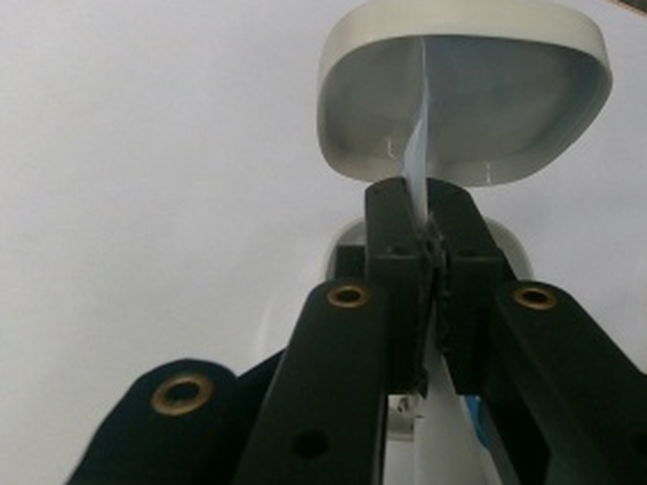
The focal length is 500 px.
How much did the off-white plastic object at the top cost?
The photo doesn't show its price, so I can't tell.

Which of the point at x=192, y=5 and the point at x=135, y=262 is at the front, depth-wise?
Of the point at x=192, y=5 and the point at x=135, y=262, the one in front from the camera's view is the point at x=135, y=262.

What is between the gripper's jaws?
A thin, whitish strip or sheet

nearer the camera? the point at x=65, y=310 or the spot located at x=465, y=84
Looking at the point at x=65, y=310 and the spot located at x=465, y=84, what sits nearer the lens is the spot located at x=465, y=84.

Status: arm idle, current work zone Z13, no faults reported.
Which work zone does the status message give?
Z13

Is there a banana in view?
No, there isn't.

